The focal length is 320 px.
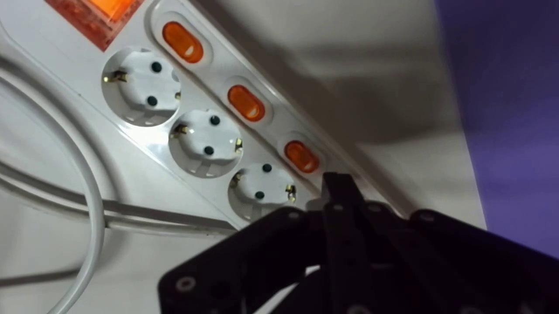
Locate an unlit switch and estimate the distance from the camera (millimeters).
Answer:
(301, 156), 179 millimeters

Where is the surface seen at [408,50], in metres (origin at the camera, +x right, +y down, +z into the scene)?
(0.077, -0.066, 0.194)

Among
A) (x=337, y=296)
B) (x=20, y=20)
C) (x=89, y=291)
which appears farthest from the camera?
(x=89, y=291)

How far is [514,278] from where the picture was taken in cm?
9.7

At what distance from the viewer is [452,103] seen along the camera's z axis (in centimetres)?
20.5

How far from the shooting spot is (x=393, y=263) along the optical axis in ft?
0.32

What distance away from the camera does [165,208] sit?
0.23 meters

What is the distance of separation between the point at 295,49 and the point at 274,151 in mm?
64

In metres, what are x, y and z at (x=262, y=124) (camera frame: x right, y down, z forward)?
(-0.010, -0.018, 0.174)

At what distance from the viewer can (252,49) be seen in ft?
0.62

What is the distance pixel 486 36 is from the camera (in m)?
0.19

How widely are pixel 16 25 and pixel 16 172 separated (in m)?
0.11

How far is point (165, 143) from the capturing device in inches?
6.79

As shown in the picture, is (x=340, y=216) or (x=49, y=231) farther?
(x=49, y=231)

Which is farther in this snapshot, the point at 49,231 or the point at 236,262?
the point at 49,231

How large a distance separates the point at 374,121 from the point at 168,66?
0.13 meters

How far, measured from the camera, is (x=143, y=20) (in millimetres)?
152

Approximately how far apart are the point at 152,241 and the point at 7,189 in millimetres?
95
